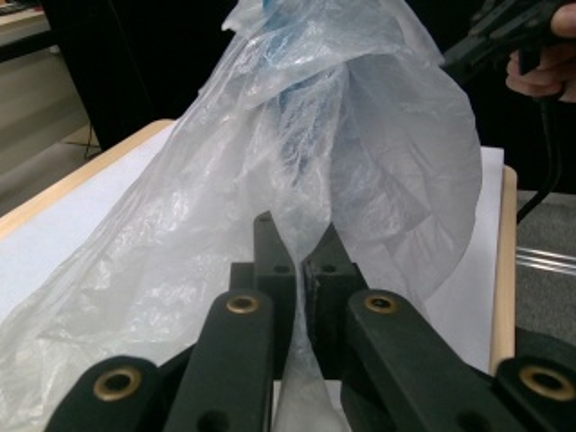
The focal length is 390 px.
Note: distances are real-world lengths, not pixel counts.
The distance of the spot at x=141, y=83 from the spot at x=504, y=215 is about 137.2 cm.
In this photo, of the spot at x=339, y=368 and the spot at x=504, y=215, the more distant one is the spot at x=504, y=215.
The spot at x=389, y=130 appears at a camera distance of 16.7 cm.
